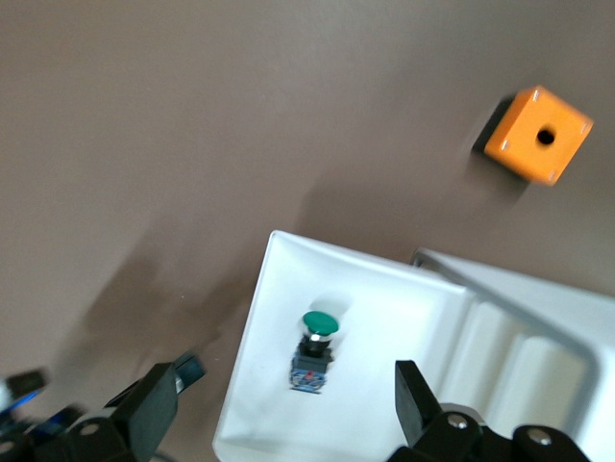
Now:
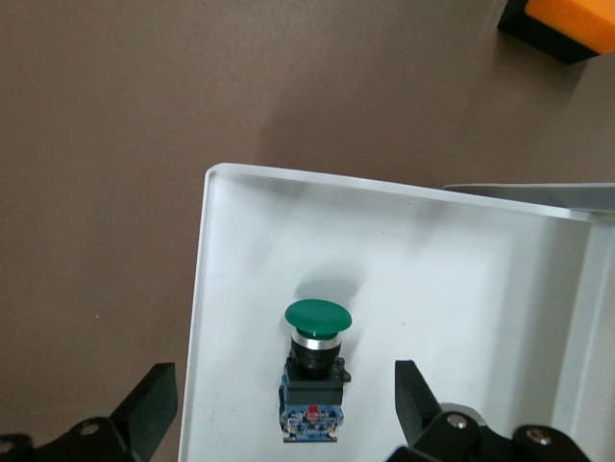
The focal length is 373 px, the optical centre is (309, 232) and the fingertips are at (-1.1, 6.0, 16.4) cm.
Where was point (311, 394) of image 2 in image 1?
[310, 364]
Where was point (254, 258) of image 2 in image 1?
[290, 283]
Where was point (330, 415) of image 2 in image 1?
[319, 378]
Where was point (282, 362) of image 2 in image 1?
[296, 344]
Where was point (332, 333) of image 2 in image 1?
[327, 333]
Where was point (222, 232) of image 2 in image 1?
[275, 267]
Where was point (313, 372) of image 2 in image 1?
[313, 353]
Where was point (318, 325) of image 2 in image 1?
[320, 327]
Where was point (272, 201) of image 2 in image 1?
[306, 255]
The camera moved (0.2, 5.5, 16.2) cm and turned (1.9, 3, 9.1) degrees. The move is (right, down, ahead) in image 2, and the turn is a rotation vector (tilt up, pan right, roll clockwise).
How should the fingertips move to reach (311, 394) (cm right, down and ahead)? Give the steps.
In image 1: (310, 364)
Lens distortion: small
Without the rotation = (310, 364) rotated by (-1.9, -3, -9.1) degrees = (313, 378)
Shift in y = 378 - 394 = -16 px
Pixels from centre = 378 - 232 = 146 px
Depth = (focal length · move down - pixels from centre · move ahead) / shift = (373 · 5.5 - 146 · 16.2) / (-16) = (2051.5 - 2365.2) / (-16) = -313.7 / (-16) = 19.6 cm
Right of the camera = (x - centre x) · depth / focal length = (311 - 309) · 19.6 / 373 = 0.1 cm
Down from the camera = (y - centre y) · depth / focal length = (394 - 232) · 19.6 / 373 = 8.5 cm
Offset = (right, down, depth) - fingertips = (0.1, 8.5, 19.6) - (-1.1, 6.0, 16.4) = (1.2, 2.5, 3.2) cm
Would the fingertips close on that exact spot? no
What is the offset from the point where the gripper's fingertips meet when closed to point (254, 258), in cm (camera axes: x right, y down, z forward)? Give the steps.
In image 1: (290, 283)
Lens distortion: small
Without the rotation = (290, 283) rotated by (-1.9, -3, -9.1) degrees = (280, 300)
Shift in y = 300 - 258 = 42 px
Pixels from centre = 300 - 232 = 68 px
Depth = (focal length · move down - pixels from centre · move ahead) / shift = (373 · 5.5 - 68 · 16.2) / 42 = (2051.5 - 1101.6) / 42 = 949.9 / 42 = 22.6 cm
Right of the camera = (x - centre x) · depth / focal length = (254 - 309) · 22.6 / 373 = -3.3 cm
Down from the camera = (y - centre y) · depth / focal length = (258 - 232) · 22.6 / 373 = 1.6 cm
Offset = (right, down, depth) - fingertips = (-3.3, 1.6, 22.6) - (-1.1, 6.0, 16.4) = (-2.2, -4.4, 6.2) cm
Would the fingertips close on that exact spot? no
